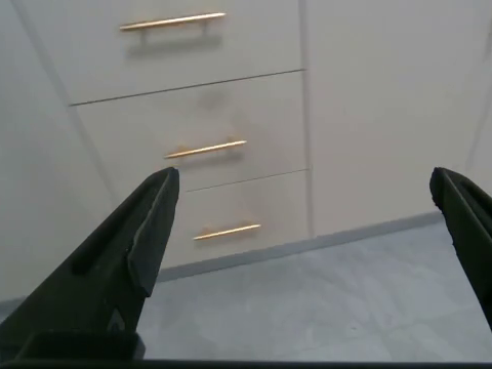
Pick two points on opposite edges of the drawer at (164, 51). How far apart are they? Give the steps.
True span ≈ 39.3 cm
Edge pixels: (46, 51), (299, 51)
Apparent span = 299 - 46 = 253 px
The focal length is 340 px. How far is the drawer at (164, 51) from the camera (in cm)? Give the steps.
Depth = focal length · true span / apparent span = 340 · 39.3 / 253 = 52.8 cm
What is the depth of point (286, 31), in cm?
55.8
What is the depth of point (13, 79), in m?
0.51
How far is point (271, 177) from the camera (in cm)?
74.7
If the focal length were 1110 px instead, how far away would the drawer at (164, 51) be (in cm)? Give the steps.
Depth = focal length · true span / apparent span = 1110 · 39.3 / 253 = 172.4 cm
